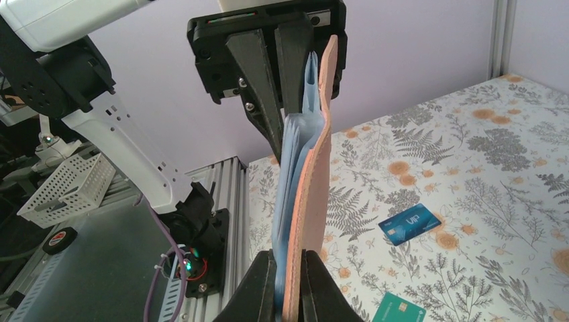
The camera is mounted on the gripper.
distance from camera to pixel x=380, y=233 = 48.2cm
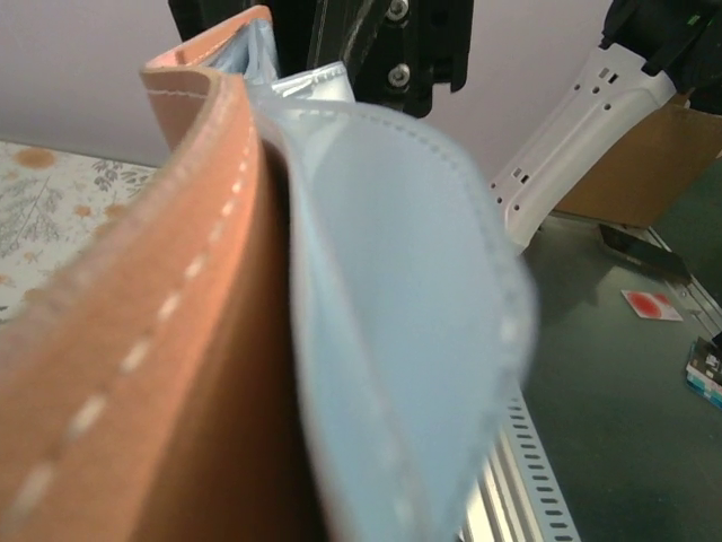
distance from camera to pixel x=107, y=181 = 60.9cm
